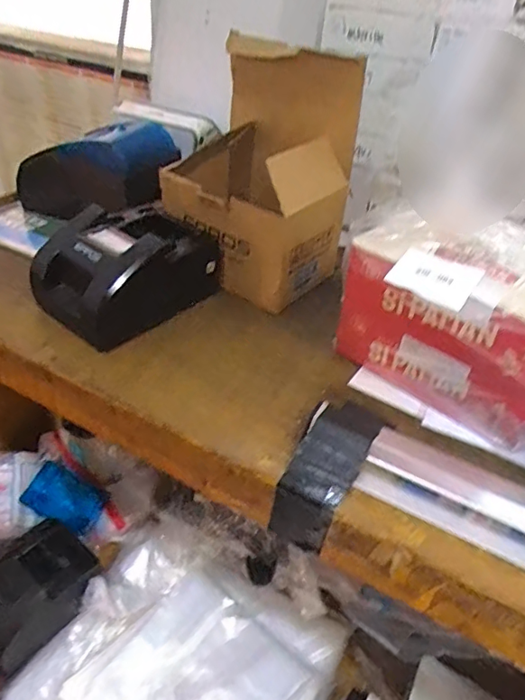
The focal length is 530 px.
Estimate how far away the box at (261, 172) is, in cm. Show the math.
Opposite edges: (280, 42), (232, 293)
Real span ≈ 26.9 cm
Span in the image = √((280 − 232)² + (293 − 42)²) = 256 px
Depth = focal length × real span ÷ span in the image = 530 × 26.9 ÷ 256 = 55.7 cm
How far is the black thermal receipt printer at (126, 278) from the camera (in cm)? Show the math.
Opposite edges: (29, 278), (220, 278)
Real span ≈ 18.8 cm
Span in the image = 220 − 29 = 191 px
Depth = focal length × real span ÷ span in the image = 530 × 18.8 ÷ 191 = 52.2 cm
